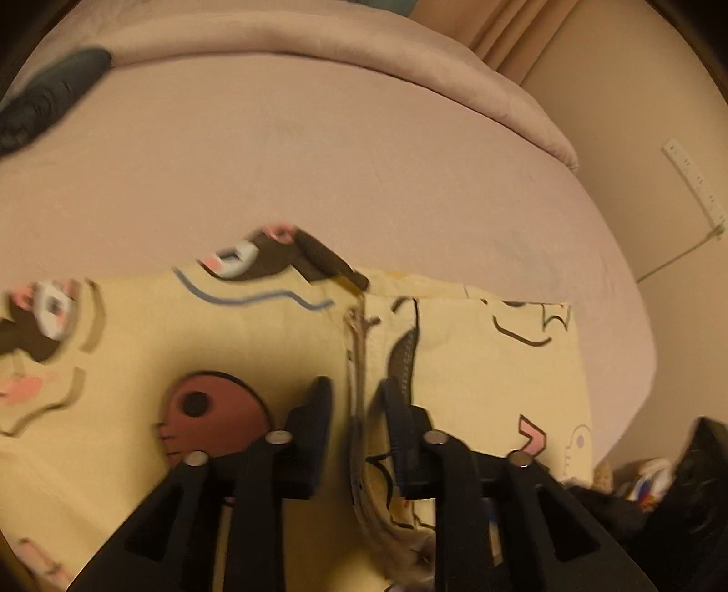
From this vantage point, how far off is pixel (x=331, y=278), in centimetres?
Approximately 14.3 cm.

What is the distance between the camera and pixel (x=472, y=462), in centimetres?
That's 6.5 cm.

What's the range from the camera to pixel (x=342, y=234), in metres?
Estimated at 0.171 m.

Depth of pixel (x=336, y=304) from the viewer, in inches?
5.5 in, roughly.

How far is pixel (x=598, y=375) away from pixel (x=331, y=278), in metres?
That's roughly 0.304 m.

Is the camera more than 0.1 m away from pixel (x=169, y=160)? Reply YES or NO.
YES

